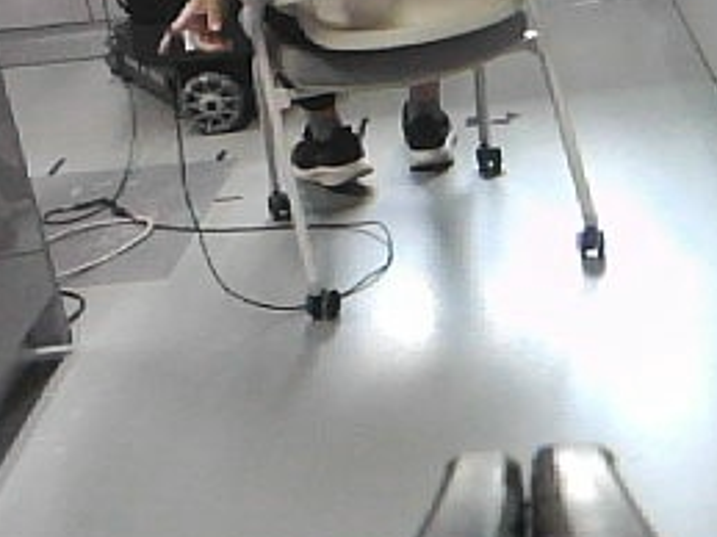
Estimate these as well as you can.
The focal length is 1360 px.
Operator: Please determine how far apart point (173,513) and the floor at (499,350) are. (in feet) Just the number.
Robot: 2
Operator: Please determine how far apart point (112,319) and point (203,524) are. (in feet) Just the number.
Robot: 2
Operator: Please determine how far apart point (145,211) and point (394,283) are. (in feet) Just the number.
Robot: 2
